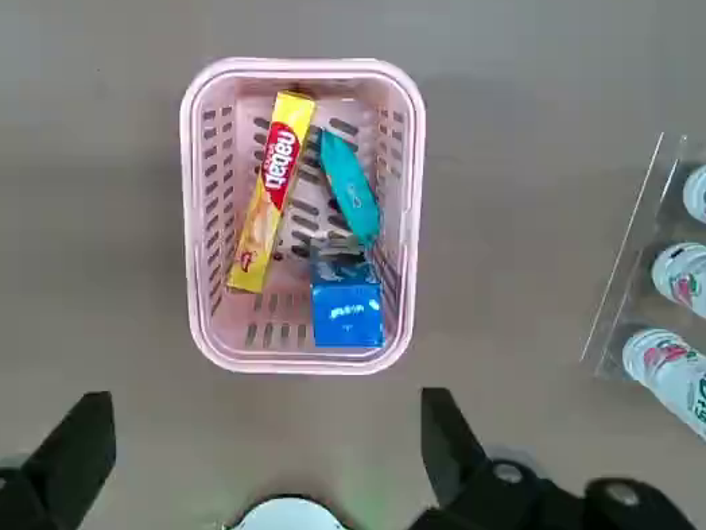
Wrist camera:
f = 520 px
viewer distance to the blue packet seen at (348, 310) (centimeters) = 43.3
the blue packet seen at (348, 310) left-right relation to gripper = right
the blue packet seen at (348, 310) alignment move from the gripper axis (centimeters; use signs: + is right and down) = [4.7, 6.1]
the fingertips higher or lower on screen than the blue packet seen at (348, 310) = lower
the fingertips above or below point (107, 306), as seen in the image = below
